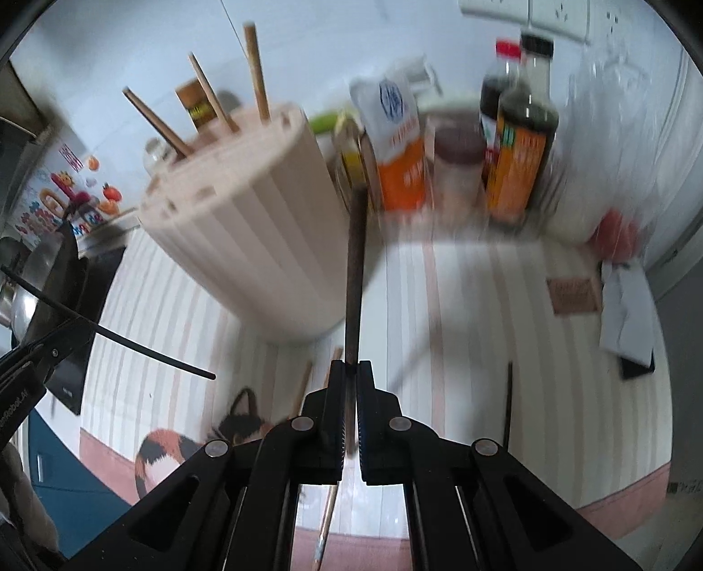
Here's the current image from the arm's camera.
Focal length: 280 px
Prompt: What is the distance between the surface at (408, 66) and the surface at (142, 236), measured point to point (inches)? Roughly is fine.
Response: 25 in

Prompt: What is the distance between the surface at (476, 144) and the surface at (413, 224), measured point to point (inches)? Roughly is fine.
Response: 5 in

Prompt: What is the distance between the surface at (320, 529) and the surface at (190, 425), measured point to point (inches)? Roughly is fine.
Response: 9 in

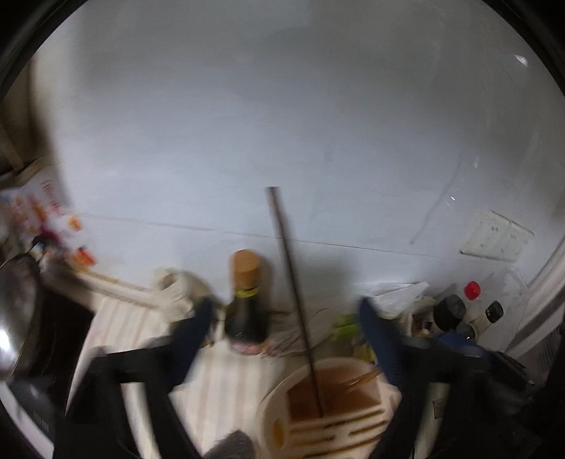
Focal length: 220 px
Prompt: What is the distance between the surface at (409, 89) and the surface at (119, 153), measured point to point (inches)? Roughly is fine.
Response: 13 in

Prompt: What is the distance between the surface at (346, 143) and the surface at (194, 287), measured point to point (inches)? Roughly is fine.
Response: 14 in

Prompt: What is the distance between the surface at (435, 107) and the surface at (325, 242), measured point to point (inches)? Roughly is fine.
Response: 9 in

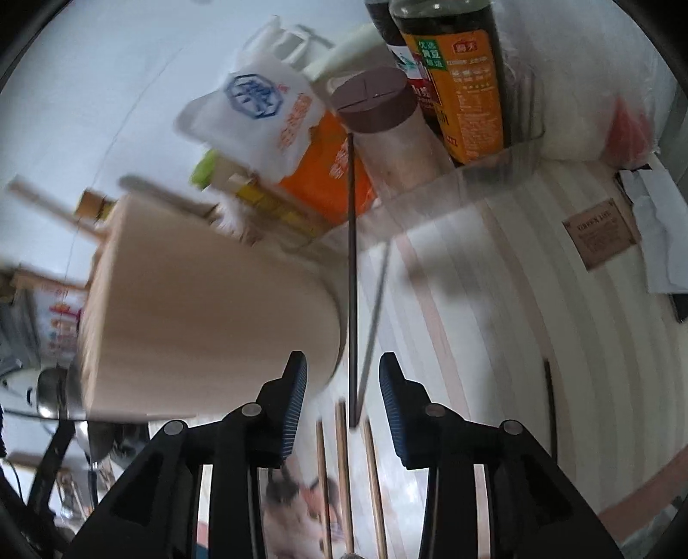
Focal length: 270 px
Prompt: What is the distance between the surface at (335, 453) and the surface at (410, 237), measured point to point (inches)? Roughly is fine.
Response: 10 in

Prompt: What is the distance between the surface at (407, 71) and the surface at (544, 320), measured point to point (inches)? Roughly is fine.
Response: 10 in

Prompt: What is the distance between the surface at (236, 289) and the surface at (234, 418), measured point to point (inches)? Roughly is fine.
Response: 5 in

